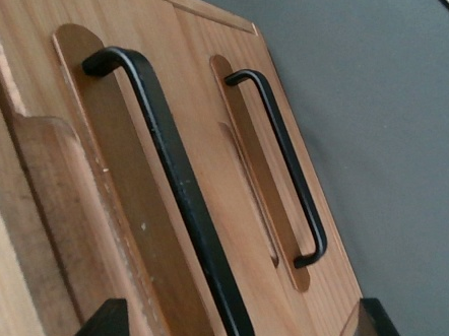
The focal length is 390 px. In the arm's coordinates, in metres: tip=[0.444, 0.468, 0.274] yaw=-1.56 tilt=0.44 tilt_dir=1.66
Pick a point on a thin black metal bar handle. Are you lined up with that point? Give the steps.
Thin black metal bar handle: pixel (182, 211)
Going straight down, the gripper lands at: (373, 177)
Gap right in the image ≈ -0.041 m
Gap up in the image ≈ 0.029 m, ignoring height (the point only appears below the landing spot because of the viewpoint)
Image right, in the arm's axes = (cos(yaw), sin(yaw)) = (cos(-1.56), sin(-1.56)) = (0.011, -1.000)
Image up, in the arm's axes = (-sin(yaw), cos(yaw)) = (1.000, 0.011)
Move = gap right * image right + gap up * image up = -0.041 * (0.011, -1.000) + 0.029 * (1.000, 0.011) = (0.029, 0.041) m
New position = tip + move = (0.444, 0.468) + (0.029, 0.041) = (0.473, 0.509) m
Distance to move = sqrt(0.029^2 + 0.041^2) = 0.050 m
Lined up (within 0.02 m)? 0.050 >= 0.02, so no
